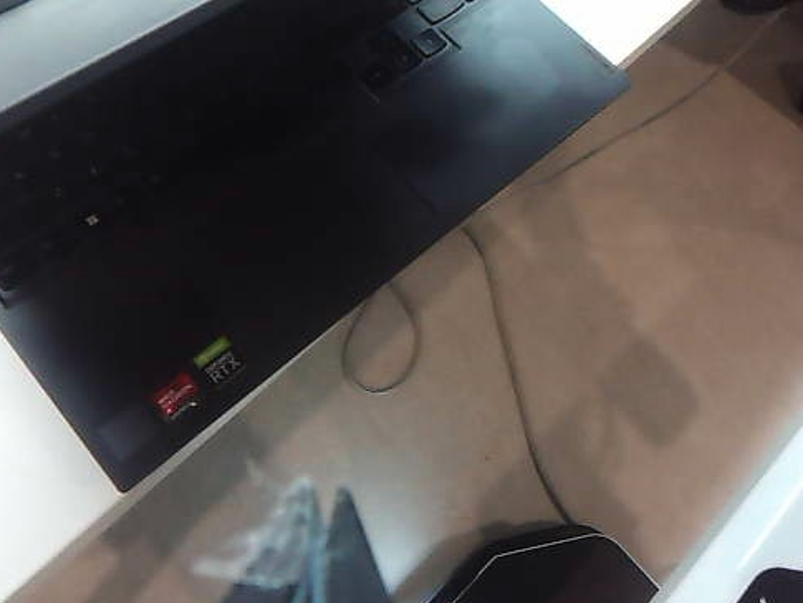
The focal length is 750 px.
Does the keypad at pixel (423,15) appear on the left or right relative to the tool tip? Right
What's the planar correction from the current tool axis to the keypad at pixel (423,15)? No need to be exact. 2 cm right and 4 cm down
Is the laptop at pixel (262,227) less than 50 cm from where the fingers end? Yep
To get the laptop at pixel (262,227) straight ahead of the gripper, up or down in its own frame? Down
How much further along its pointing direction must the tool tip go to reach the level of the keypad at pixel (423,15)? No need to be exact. Approximately 40 cm
